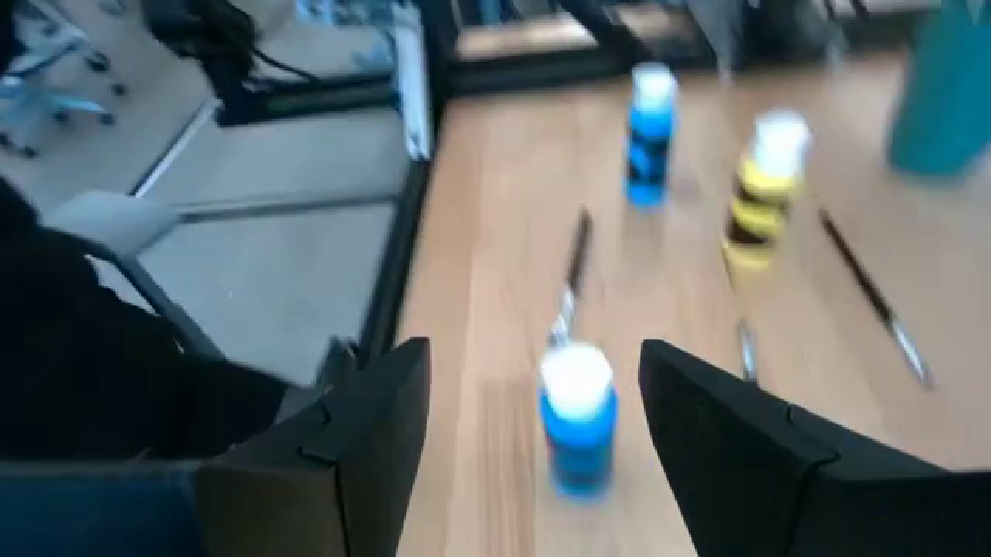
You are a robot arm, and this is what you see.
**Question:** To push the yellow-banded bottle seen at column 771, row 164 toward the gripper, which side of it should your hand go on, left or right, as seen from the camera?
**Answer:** Right.

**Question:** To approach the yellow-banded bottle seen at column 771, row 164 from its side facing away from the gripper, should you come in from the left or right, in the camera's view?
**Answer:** Right.

